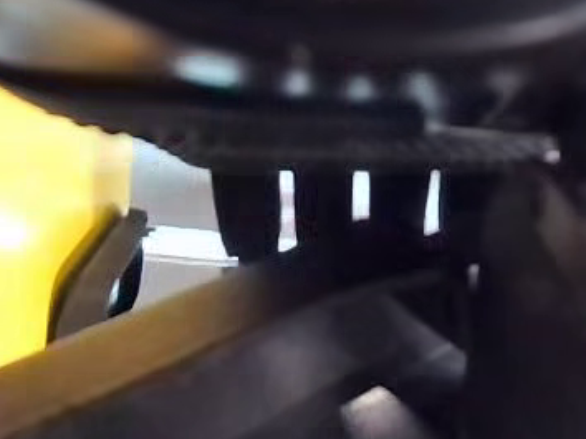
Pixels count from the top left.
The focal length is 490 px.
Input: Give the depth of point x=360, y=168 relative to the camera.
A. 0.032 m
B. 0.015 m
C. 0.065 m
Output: C
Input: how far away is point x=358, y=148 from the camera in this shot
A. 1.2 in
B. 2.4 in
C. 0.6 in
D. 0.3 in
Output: B
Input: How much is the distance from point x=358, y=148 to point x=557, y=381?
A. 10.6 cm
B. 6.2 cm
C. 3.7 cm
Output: C
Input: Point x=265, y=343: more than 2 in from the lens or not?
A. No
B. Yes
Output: B
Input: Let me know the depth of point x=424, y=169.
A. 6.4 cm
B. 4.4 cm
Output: A
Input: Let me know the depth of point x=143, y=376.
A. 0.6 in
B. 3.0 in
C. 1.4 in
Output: B
